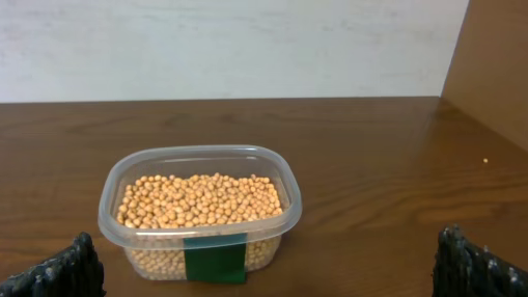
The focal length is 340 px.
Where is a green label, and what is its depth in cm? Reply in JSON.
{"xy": [215, 264], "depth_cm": 26.2}
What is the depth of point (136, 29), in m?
0.53
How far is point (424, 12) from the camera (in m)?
0.60
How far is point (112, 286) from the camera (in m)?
0.28
